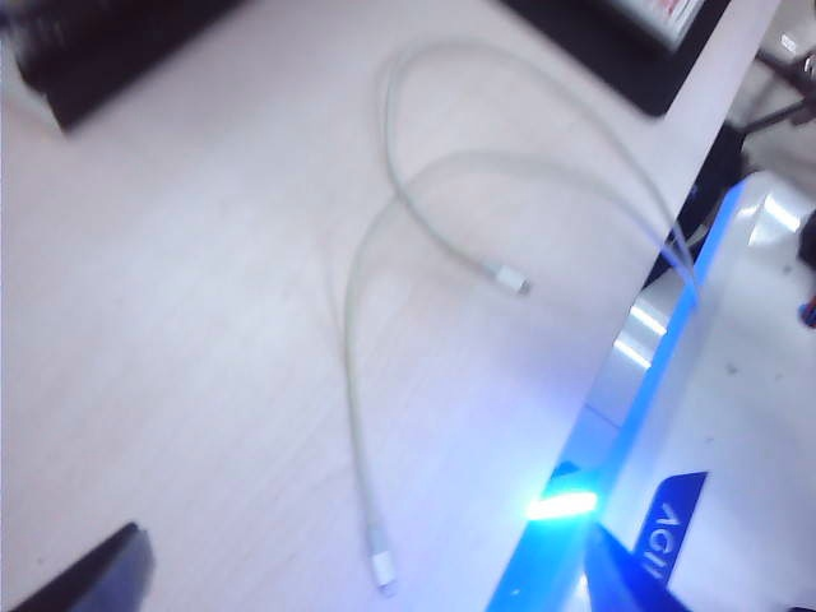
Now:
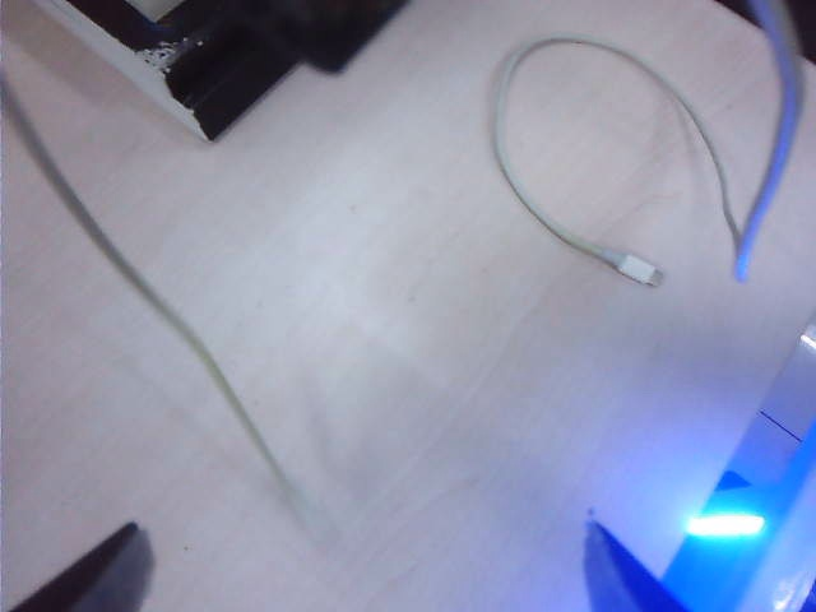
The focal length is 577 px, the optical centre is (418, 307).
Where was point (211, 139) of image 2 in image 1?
[64, 129]
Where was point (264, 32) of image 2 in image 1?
[129, 25]
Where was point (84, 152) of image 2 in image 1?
out of view
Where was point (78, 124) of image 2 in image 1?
out of view
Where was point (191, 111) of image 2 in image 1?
[45, 97]
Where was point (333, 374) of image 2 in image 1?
[207, 371]
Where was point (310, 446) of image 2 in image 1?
[183, 446]
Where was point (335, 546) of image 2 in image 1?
[213, 544]
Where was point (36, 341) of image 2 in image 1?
out of view
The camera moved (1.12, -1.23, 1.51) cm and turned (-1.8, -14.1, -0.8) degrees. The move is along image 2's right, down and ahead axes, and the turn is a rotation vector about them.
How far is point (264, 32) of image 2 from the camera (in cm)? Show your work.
Same point in image 1: (129, 25)
Lens distortion: small
Without the rotation = (129, 25) rotated by (1.8, 14.1, 0.8) degrees = (291, 24)
Parallax in x = 291 − 264 = 27 px
Pixels from centre = 291 − 418 = -127 px
Depth = (focal length × move right − pixels from centre × move ahead) ÷ parallax = (577 × 1.12 − (-127) × 1.51) ÷ 27 = (646.24 − (-191.77)) ÷ 27 = 838.01 ÷ 27 = 31.0 cm
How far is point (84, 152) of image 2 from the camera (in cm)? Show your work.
Same point in image 1: out of view, so can't triangulate
Depth ≈ 32.0 cm
